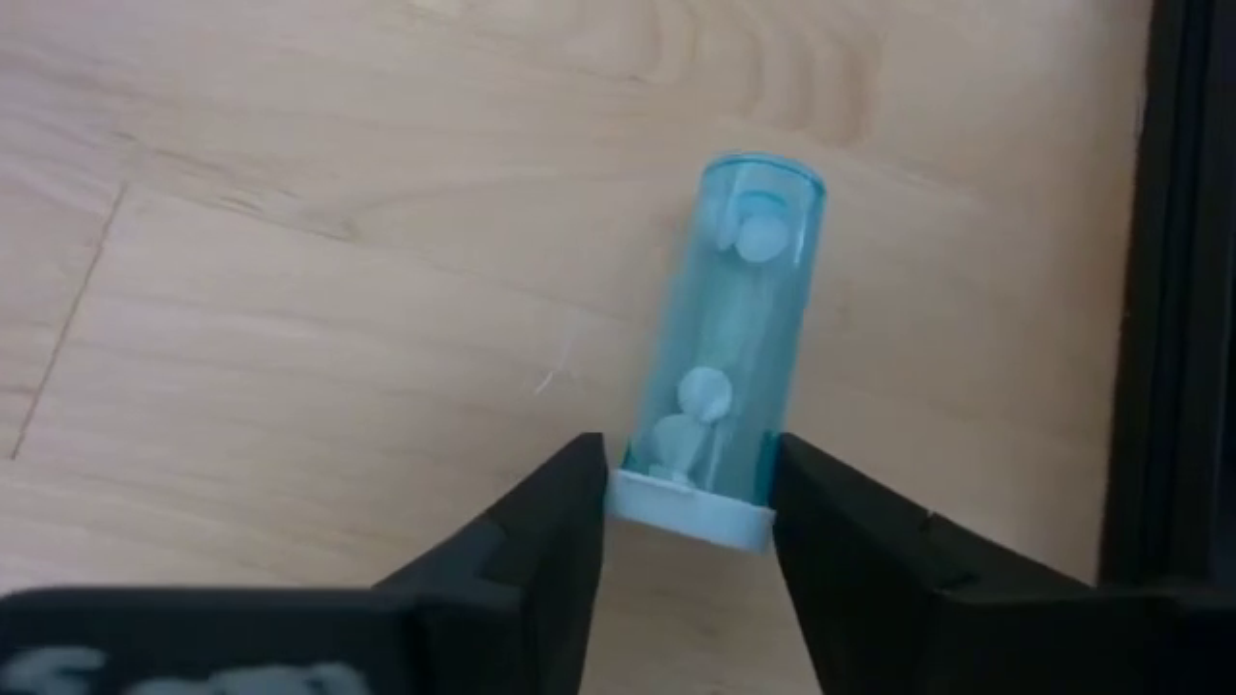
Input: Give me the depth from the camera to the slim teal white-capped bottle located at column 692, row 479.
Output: Somewhere near 8.9cm.
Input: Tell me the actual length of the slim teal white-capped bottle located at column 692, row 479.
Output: Looks like 6.1cm.
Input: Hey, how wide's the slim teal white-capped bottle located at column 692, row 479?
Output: Something like 2.2cm.
